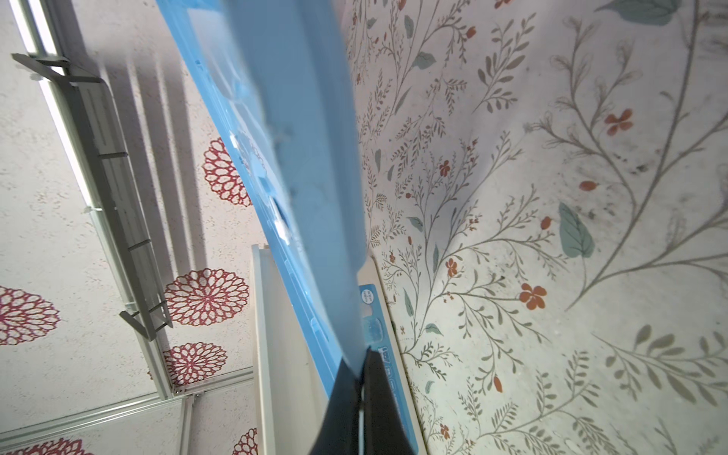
1. Distance of point (561, 338) relative to point (497, 276)? Use inches. Number only.
2.1
2. camera to point (561, 338) distance pls
Use inches. Number only.
6.4
3. What distance is there between point (516, 315) and point (90, 137)? Use inches. Number only.
23.1
